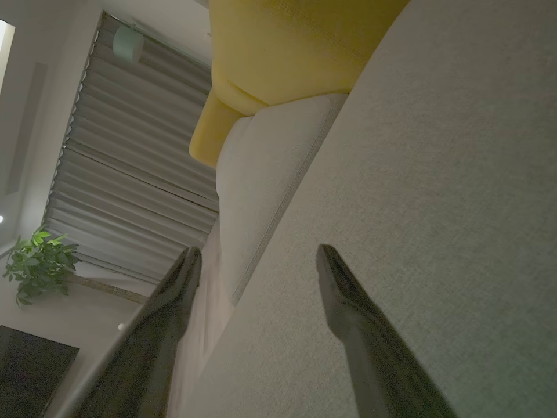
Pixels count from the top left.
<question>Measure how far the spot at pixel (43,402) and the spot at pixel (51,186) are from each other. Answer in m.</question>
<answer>roughly 2.51 m</answer>
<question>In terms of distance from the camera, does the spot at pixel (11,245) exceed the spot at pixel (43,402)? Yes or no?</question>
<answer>yes</answer>
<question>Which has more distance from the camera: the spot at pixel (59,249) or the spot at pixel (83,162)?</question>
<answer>the spot at pixel (83,162)</answer>
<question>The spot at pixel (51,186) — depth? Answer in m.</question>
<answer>roughly 3.31 m</answer>
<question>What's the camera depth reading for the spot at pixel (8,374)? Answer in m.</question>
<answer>roughly 1.89 m</answer>
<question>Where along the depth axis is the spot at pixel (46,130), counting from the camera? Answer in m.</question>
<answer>roughly 3.15 m</answer>
